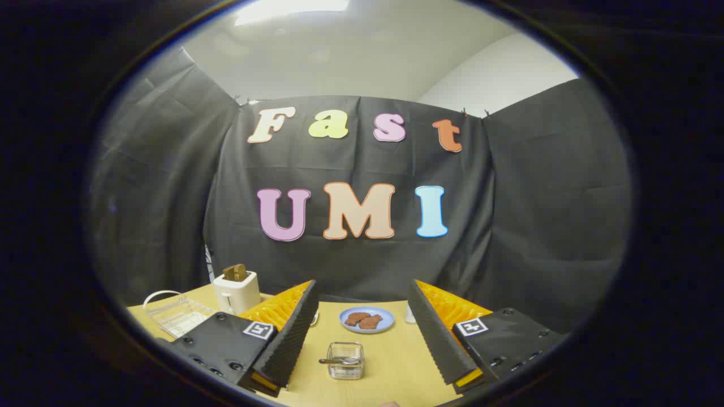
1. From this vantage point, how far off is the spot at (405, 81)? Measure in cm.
181.2 cm or so.
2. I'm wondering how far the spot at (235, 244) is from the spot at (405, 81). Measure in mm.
Roughly 2694 mm in a straight line.
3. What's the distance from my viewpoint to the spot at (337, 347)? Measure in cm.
The camera is 41.6 cm from the spot at (337, 347).
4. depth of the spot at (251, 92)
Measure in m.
About 1.610 m from the camera.
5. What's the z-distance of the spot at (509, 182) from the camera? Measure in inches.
It's roughly 32.7 in from the lens.
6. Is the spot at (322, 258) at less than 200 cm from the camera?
yes
